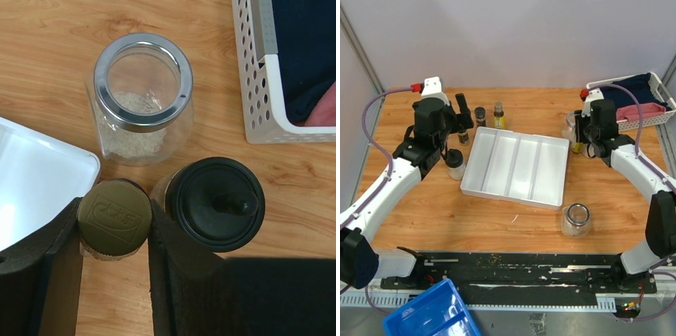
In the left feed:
Operator: does the camera sit more than 600 millimeters from pixel (296, 29)
Answer yes or no.
Robot: No
Operator: Answer this for the image: the matte black knobbed lid @ (215, 203) closer to the camera than pixel (134, 266)? Answer yes or no.
Robot: Yes
Operator: Compare the embossed olive-brown cap @ (113, 222) with the woodgrain table @ (324, 210): which one is closer to the camera?
Robot: The embossed olive-brown cap
Operator: Find the distance between pixel (226, 38) and the camera. (in mm)
Robot: 339 millimeters
Operator: Give the depth of pixel (84, 295) relative to the camera. (in mm)
Robot: 276 millimeters
Operator: Measure the straight-line distance from pixel (71, 94) to the woodgrain table @ (324, 210). (in mm)
Robot: 287 millimeters
Operator: For this image, determine the depth of pixel (23, 27). (in mm)
Robot: 298 millimeters
